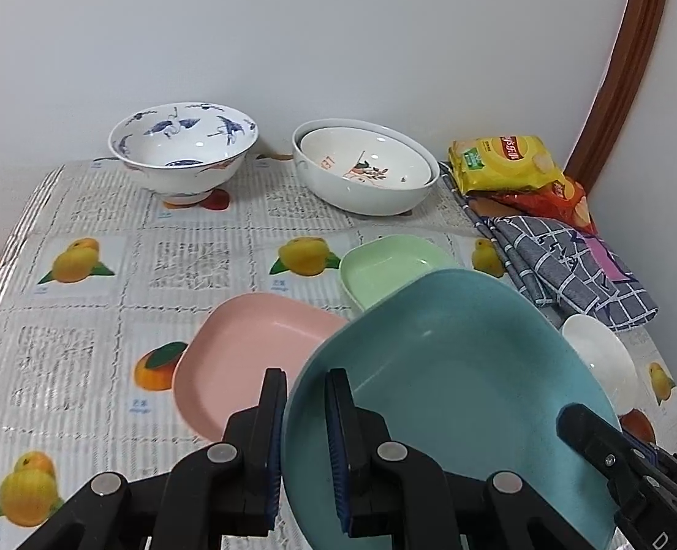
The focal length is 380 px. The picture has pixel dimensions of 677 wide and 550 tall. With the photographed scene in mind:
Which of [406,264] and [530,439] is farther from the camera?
[406,264]

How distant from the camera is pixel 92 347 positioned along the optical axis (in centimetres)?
26.8

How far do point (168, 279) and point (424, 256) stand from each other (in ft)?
0.909

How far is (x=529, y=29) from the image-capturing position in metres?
0.475

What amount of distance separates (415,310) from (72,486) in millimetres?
260

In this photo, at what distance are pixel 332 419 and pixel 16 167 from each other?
0.637m

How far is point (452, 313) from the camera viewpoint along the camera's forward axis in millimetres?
163

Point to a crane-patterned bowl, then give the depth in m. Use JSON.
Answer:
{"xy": [183, 153], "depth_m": 0.461}

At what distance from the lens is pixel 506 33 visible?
18.83 inches

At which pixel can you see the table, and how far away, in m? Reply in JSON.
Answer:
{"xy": [76, 349], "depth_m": 0.262}

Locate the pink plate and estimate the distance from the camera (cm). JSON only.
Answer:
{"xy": [242, 356], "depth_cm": 29.4}

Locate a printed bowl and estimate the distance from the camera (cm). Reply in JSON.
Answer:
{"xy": [364, 161], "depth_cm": 54.5}

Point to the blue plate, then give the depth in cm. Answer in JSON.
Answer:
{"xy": [456, 399], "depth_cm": 15.1}

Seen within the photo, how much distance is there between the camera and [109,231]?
36.3cm

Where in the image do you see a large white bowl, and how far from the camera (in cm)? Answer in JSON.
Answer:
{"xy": [364, 193], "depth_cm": 41.4}

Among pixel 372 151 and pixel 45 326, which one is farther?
pixel 372 151

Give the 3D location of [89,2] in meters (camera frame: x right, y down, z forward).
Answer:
(-0.306, -0.357, 0.308)

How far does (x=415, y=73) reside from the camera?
1.677 feet

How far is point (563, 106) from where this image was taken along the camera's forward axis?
0.598 metres

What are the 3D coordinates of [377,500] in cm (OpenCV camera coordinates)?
(0.9, 4.7, 6.9)

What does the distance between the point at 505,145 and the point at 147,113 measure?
53.2 centimetres

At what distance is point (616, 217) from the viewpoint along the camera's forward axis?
0.631m

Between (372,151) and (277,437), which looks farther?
(372,151)
